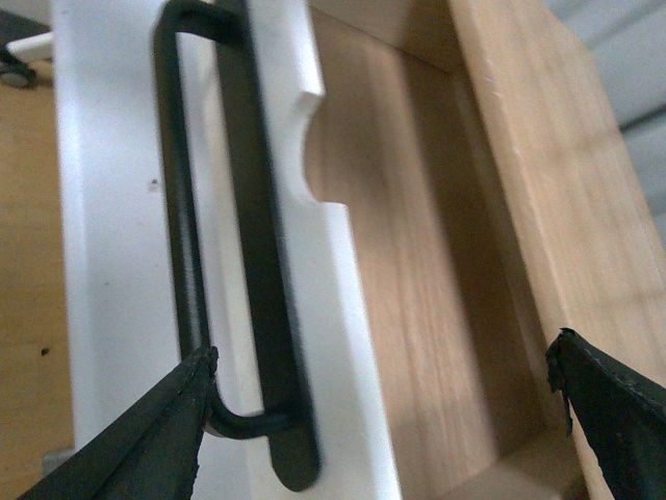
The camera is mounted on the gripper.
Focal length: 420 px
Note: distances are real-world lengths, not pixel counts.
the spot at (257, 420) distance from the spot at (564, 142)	24.9 cm
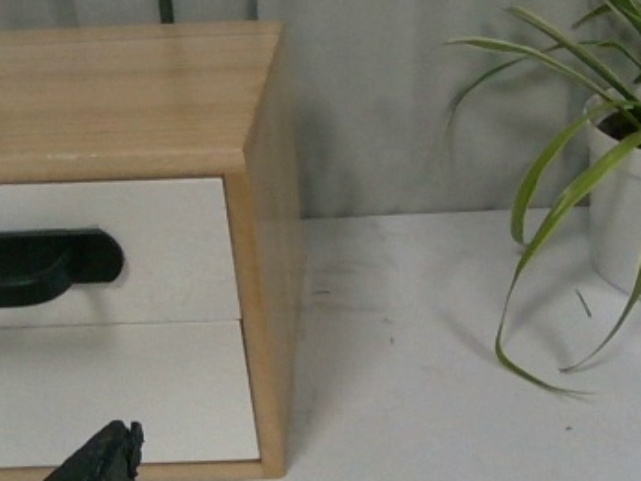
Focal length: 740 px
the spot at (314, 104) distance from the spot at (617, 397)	35.6 cm
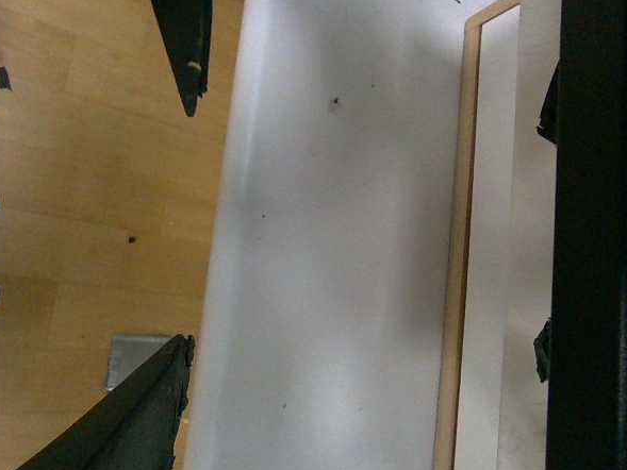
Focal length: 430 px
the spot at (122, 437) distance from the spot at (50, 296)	91.3 cm
